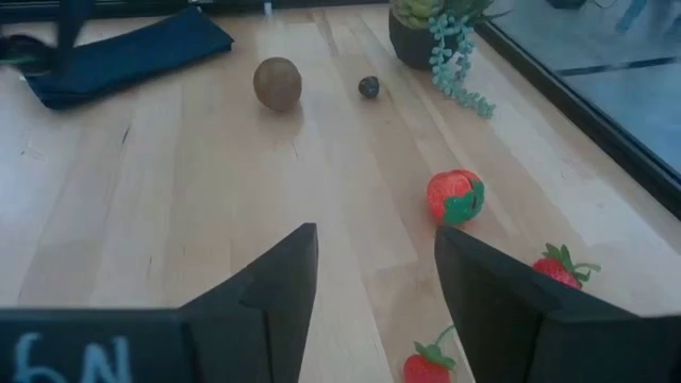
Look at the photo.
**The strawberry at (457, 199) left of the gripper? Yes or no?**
No.

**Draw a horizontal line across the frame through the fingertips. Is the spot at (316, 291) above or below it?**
The spot at (316, 291) appears below the fingertips in the frame.

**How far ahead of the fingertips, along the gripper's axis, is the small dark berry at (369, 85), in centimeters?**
Approx. 31.4 cm.

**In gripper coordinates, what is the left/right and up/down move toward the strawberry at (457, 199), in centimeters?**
Move 7.8 cm to the right and 4.2 cm down.

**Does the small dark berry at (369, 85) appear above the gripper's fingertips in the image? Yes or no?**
Yes.

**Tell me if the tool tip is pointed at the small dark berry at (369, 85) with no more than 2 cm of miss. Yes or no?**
No.

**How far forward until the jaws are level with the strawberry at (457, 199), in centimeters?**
That'd be 14.9 cm.

